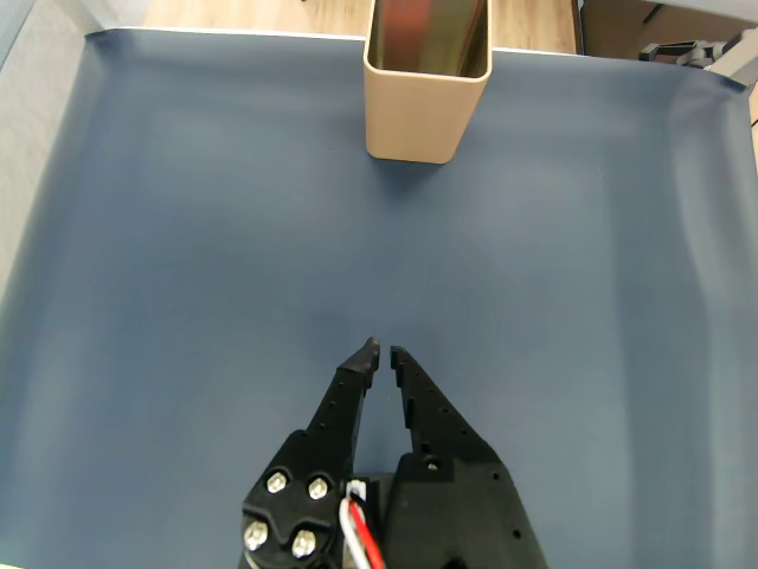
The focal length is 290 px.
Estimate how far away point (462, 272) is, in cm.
22.8
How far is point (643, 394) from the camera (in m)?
0.205
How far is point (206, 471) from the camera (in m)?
0.193
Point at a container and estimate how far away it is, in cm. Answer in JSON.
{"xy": [424, 113], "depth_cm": 19.9}
